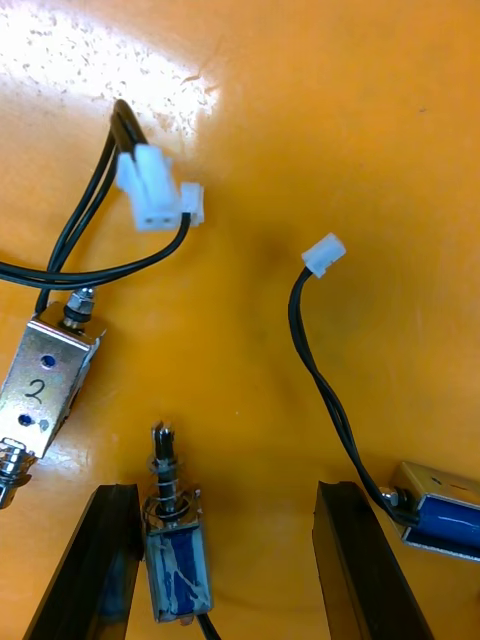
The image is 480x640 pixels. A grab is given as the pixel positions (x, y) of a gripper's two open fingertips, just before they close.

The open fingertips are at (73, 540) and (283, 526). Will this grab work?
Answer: Yes

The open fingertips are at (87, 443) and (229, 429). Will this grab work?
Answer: No

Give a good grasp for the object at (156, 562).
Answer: [[103, 527], [245, 503]]

